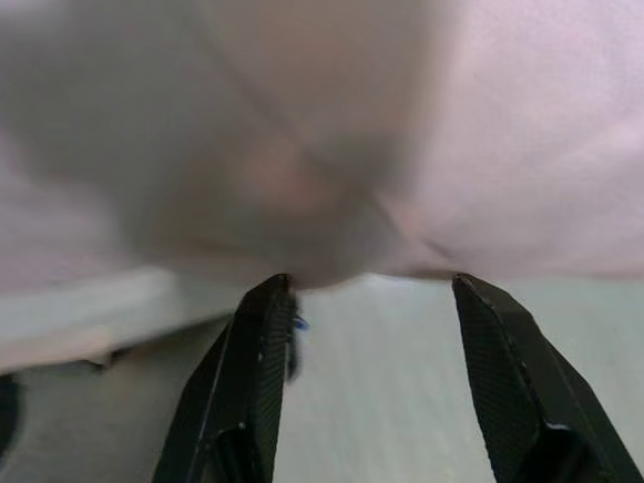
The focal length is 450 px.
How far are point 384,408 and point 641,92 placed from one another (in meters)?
0.612

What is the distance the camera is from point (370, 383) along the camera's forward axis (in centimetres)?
62.7

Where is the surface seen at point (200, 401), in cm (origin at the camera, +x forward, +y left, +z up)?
(7.4, 2.0, -2.6)

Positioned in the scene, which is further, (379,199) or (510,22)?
(379,199)

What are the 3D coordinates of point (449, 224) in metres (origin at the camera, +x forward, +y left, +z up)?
(0.093, -0.027, 0.004)

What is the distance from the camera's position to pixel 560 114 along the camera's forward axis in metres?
0.075

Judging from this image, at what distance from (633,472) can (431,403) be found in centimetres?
60.4

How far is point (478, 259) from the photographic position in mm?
104

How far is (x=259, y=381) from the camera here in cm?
7.7

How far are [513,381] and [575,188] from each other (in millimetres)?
40

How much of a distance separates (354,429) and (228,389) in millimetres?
608

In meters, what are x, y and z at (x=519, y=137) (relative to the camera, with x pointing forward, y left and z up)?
(0.077, -0.034, 0.018)

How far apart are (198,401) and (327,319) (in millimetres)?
556

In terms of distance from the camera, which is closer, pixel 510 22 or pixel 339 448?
pixel 510 22

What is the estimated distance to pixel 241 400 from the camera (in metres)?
0.071

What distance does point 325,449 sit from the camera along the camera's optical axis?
2.072 ft

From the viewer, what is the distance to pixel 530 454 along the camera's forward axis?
7.0 cm

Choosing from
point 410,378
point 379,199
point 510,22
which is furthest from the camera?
point 410,378

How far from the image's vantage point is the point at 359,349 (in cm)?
62.5

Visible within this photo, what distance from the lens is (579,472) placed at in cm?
6.5

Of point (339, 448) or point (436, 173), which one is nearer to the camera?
point (436, 173)

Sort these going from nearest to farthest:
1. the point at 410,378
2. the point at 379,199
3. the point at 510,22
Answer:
1. the point at 510,22
2. the point at 379,199
3. the point at 410,378
